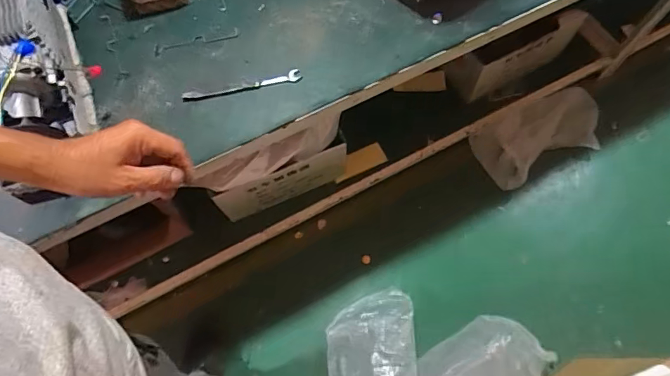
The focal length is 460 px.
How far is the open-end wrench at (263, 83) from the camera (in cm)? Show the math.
Opposite edges: (182, 100), (301, 74)
Actual size across the line of sight: about 21.3 cm
Size in pixels = sqrt((301 - 182)^2 + (100 - 74)^2) = 122 px
Depth = focal length * actual size / size in pixels = 460 * 21.3 / 122 = 80.3 cm
